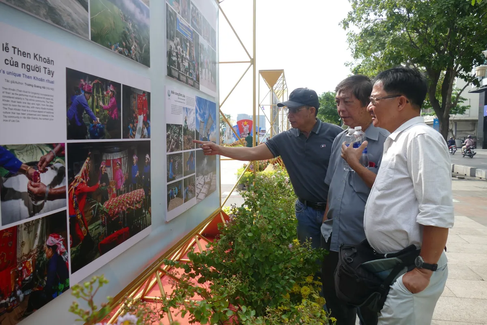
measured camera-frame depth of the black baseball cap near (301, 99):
2.35 meters
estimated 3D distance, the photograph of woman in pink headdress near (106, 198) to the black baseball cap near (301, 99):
1.33 meters
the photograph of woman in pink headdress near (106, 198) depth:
1.35 meters
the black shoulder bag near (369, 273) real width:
0.34 meters
